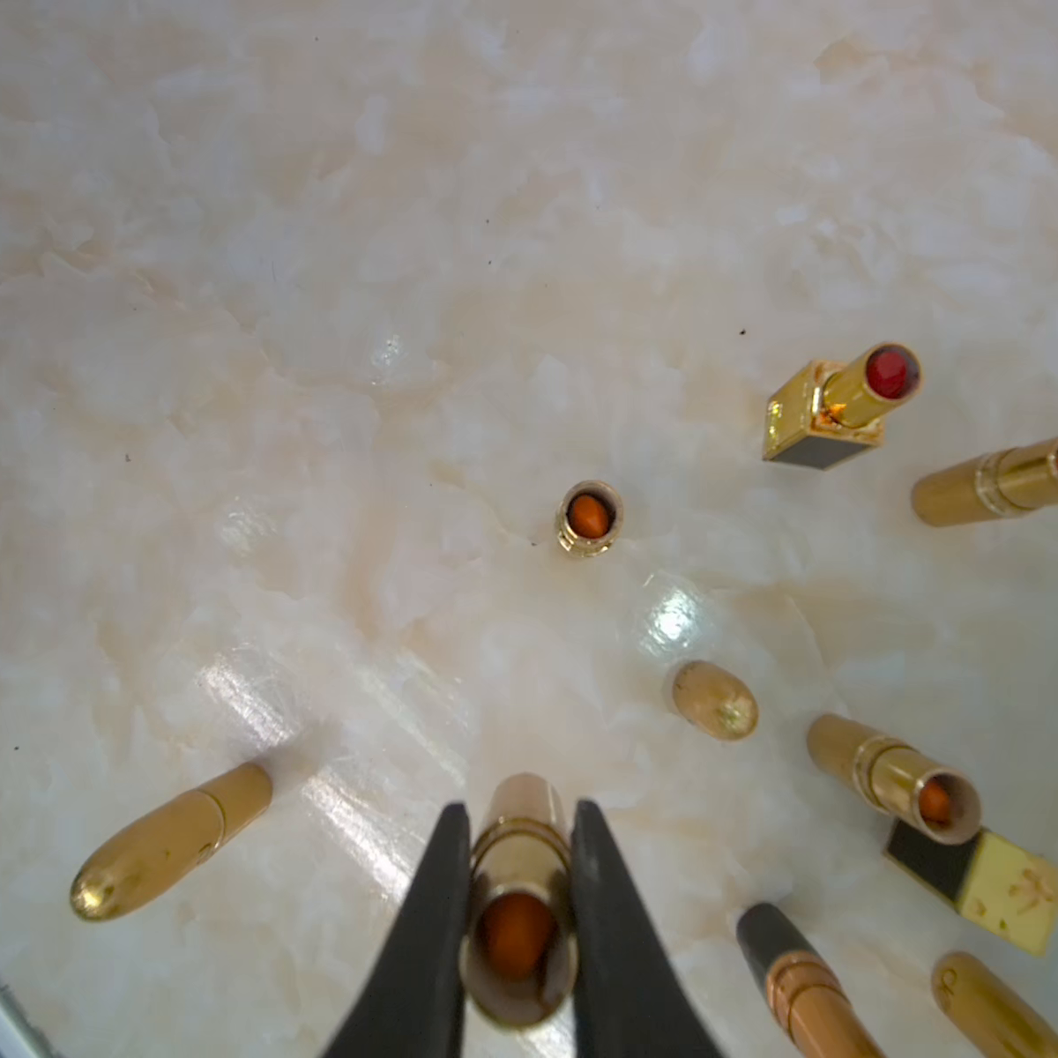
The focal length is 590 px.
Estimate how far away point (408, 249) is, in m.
0.235
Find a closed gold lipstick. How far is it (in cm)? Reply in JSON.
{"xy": [167, 844], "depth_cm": 15.3}
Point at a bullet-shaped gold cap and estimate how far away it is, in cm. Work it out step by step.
Location: (714, 699)
Opposite edges: (694, 726), (732, 674)
Size in the image = √((732 - 694)² + (726 - 674)²) = 64 px
True size ≈ 2.0 cm
Distance from the camera = focal length × true size / size in the image = 590 × 2.0 / 64 = 18.4 cm
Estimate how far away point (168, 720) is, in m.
0.214
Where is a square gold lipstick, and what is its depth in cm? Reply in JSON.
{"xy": [840, 413], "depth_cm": 17.1}
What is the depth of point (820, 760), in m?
0.191
